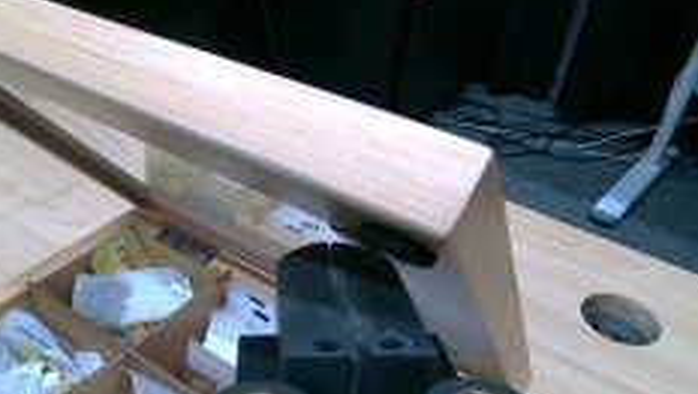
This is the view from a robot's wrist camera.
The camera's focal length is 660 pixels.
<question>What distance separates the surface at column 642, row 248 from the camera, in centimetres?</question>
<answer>171.4 cm</answer>
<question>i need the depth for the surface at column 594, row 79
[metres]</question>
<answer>2.248 m</answer>
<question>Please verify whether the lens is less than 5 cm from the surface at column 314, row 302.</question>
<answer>no</answer>
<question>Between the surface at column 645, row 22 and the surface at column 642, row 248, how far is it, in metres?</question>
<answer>0.829 m</answer>
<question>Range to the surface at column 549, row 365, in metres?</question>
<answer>0.401 m</answer>
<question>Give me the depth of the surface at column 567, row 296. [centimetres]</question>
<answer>45.8 cm</answer>
